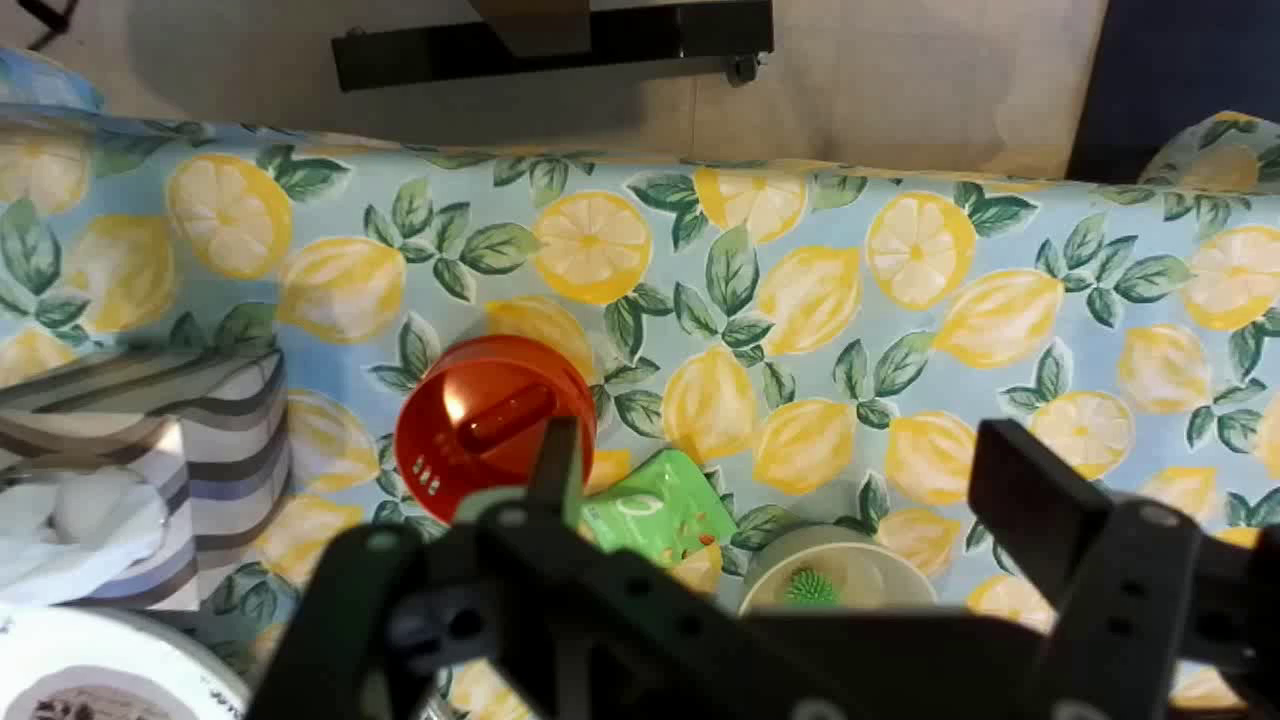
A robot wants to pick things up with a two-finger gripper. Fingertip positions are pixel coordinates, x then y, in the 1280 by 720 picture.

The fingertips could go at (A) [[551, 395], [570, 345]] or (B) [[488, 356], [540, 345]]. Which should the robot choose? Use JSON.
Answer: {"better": "A", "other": "too_narrow"}

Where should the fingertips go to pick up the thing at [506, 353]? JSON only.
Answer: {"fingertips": [[521, 373], [534, 333]]}

